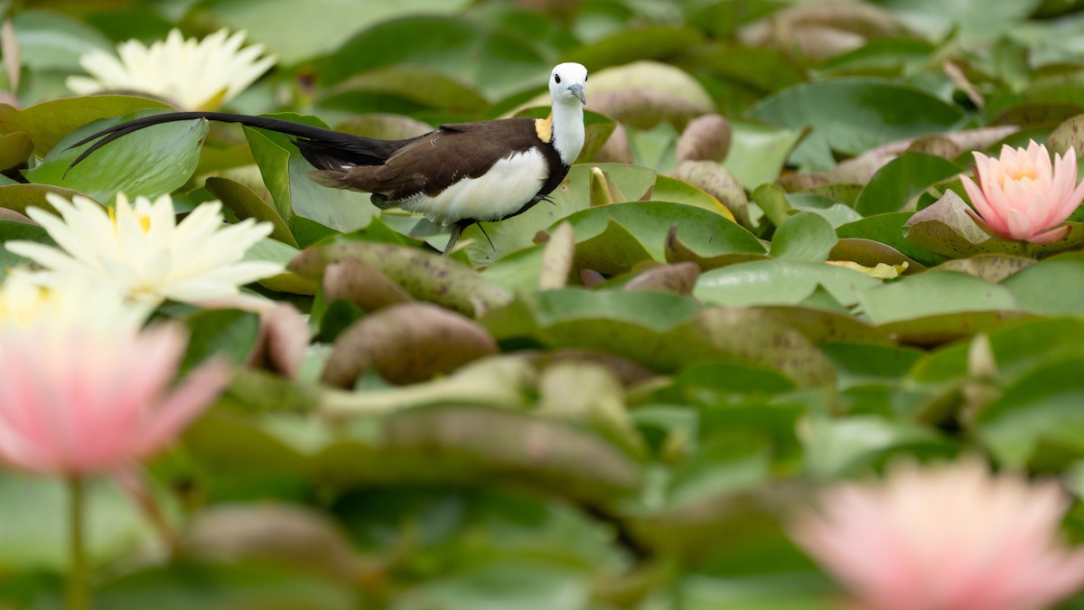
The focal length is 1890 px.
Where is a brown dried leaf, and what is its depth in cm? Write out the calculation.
Position in the image: (406, 344)
Edges: (329, 360), (487, 333)
Span in pixels = √((487 - 329)² + (360 - 333)²) = 160 px
True span ≈ 8.4 cm
Depth = focal length · true span / span in pixels = 1890 · 8.4 / 160 = 99.2 cm
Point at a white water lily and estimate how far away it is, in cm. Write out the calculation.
Position in the image: (148, 248)
Edges: (7, 243), (281, 265)
Span in pixels = √((281 - 7)² + (265 - 243)²) = 275 px
True span ≈ 14.9 cm
Depth = focal length · true span / span in pixels = 1890 · 14.9 / 275 = 102.4 cm
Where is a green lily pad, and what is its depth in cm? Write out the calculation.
Position in the image: (659, 225)
Edges: (573, 214), (763, 247)
Span in pixels = √((763 - 573)² + (247 - 214)²) = 193 px
True span ≈ 12.1 cm
Depth = focal length · true span / span in pixels = 1890 · 12.1 / 193 = 118.5 cm
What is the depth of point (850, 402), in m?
0.98
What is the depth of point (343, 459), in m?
0.87
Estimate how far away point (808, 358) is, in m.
1.00
